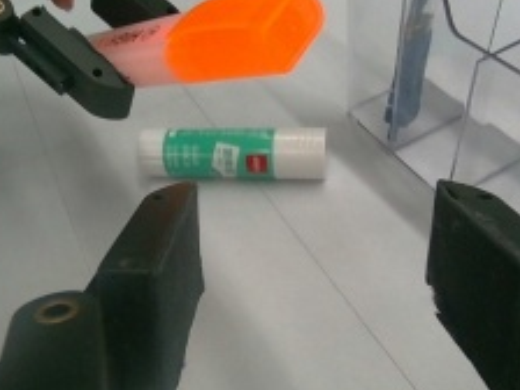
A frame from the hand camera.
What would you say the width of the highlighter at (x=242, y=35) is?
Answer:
0.8 inches
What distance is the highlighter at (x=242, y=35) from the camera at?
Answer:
4.8 inches
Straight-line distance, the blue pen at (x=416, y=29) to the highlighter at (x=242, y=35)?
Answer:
4.2 inches
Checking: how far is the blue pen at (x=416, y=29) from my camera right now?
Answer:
7.9 inches
